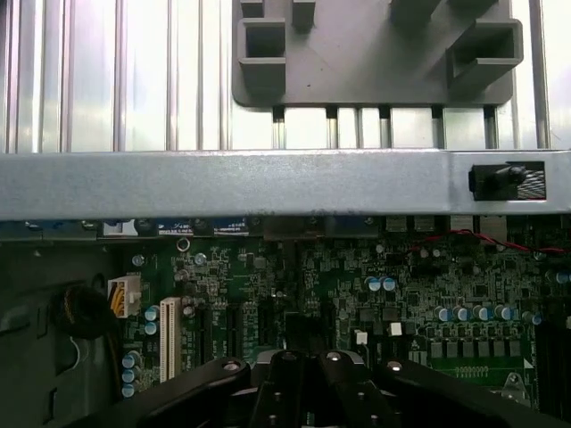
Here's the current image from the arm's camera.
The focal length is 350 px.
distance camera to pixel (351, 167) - 0.09 m
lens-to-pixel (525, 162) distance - 0.09 m
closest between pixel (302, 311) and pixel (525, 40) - Pixel (302, 311)
